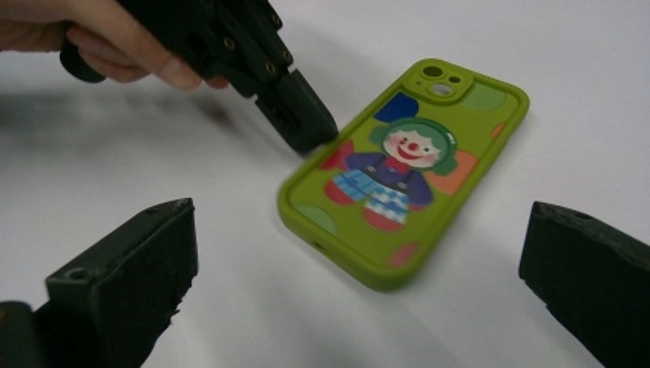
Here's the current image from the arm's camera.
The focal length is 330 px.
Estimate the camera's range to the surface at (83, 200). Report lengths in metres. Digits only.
0.187
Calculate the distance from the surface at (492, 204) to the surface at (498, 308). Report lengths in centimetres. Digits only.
5.2
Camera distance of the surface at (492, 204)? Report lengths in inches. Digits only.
6.4
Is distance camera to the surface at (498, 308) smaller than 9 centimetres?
No
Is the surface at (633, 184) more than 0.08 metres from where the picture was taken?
Yes
